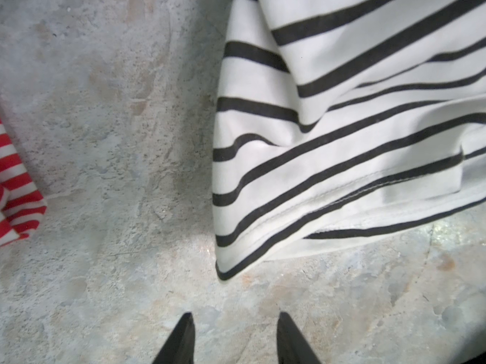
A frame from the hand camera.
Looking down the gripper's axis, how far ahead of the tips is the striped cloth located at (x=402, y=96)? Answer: ~6.2 centimetres
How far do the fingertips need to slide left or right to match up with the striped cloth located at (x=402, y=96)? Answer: right by 8.3 centimetres
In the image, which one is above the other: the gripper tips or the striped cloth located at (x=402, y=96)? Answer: the striped cloth located at (x=402, y=96)
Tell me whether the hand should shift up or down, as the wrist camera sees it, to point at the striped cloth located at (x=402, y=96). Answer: up
